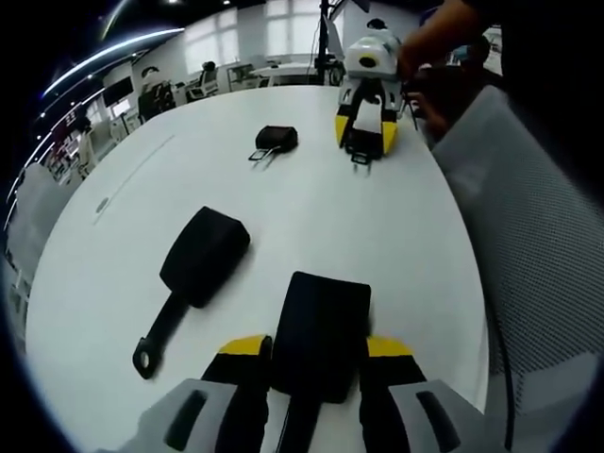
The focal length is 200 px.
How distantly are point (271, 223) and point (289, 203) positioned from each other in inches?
1.18

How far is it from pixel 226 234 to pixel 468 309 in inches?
8.29

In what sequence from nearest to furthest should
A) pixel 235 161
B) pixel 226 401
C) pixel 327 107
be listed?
pixel 226 401 < pixel 235 161 < pixel 327 107

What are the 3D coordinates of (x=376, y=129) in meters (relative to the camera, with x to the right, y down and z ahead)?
(0.119, -0.206, 0.315)

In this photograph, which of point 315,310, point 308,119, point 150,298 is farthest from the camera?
point 308,119

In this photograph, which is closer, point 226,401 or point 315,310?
point 226,401

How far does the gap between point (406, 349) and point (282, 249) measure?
4.75 inches

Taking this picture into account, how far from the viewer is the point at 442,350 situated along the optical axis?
0.111 meters

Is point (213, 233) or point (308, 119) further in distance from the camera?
point (308, 119)

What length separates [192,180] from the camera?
0.755ft

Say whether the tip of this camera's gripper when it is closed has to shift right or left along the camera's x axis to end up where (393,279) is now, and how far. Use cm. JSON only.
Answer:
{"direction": "right", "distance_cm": 6.1}

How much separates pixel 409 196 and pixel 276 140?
7.23 inches

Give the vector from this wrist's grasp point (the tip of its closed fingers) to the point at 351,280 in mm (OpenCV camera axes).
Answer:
(27, -28, 33)

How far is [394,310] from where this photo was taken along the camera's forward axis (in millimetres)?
133

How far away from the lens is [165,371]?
9.9 cm

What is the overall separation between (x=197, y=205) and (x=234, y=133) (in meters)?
0.196

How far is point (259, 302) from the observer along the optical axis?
13.9cm

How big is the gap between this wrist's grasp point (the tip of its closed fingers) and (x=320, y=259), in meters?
0.063

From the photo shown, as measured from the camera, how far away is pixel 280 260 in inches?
6.26

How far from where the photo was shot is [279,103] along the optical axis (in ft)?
1.407

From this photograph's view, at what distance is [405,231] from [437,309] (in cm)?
7.9

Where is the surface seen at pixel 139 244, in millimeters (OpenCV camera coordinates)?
(-201, 4, 169)

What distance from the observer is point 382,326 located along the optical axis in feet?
0.417

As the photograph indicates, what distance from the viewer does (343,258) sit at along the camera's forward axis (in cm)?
16.0

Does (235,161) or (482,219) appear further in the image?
(235,161)

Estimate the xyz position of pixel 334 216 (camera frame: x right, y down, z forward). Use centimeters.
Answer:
(2.2, -2.3, 18.6)

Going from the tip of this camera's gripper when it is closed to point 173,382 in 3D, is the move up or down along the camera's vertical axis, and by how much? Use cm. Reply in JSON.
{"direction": "down", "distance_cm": 4.9}
